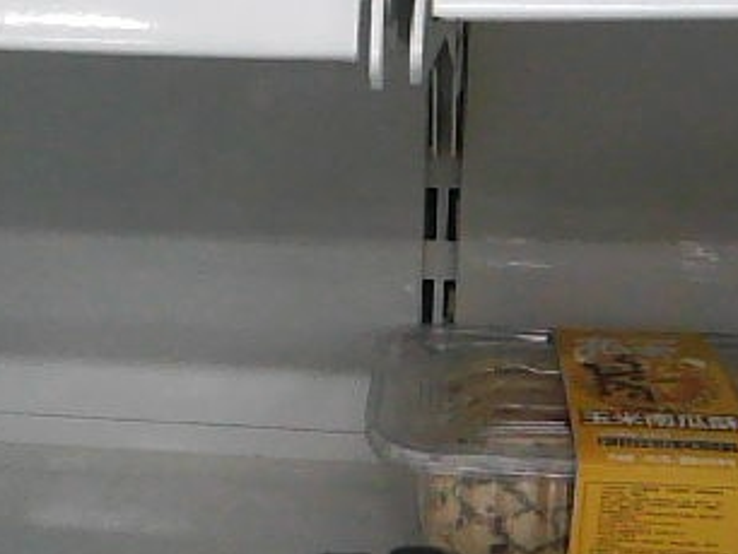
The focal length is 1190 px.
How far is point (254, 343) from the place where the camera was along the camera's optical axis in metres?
0.642

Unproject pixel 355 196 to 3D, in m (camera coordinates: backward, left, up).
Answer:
(-0.612, 0.006, 0.041)

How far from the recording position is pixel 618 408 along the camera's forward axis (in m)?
0.500

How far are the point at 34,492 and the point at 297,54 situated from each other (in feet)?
1.472

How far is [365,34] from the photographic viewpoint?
235 millimetres

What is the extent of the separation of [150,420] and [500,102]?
0.853ft

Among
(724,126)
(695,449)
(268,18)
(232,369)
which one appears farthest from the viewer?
(232,369)

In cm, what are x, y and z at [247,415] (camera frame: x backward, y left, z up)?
(-65.5, 6.7, -7.7)

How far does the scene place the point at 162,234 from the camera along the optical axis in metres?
0.630

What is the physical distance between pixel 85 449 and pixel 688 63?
0.381 m

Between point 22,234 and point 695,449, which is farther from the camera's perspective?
point 22,234

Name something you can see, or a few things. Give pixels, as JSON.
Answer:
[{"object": "clear snack tub", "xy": [649, 478]}]

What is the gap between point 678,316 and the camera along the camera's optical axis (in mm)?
612

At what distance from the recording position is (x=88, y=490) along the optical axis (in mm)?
625

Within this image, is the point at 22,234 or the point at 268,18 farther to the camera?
the point at 22,234

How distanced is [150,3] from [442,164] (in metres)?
0.374

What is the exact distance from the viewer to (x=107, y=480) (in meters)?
0.634

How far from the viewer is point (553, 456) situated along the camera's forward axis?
47.0 centimetres
